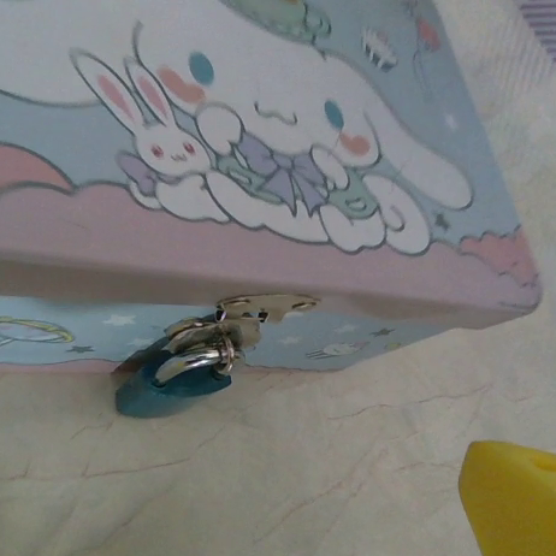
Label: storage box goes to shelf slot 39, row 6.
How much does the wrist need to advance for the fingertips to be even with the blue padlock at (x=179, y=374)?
Around 2.6 centimeters.
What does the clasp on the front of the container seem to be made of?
The clasp seems to be made of shiny, silver-coloured metal.
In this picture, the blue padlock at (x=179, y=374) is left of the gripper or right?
Left.
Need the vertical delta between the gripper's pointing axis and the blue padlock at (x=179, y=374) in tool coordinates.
Up: 0.3 centimeters.
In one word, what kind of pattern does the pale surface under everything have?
Marbled
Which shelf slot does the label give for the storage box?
The label gives shelf slot 39 for the storage box.
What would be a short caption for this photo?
Locked pastel cartoon box
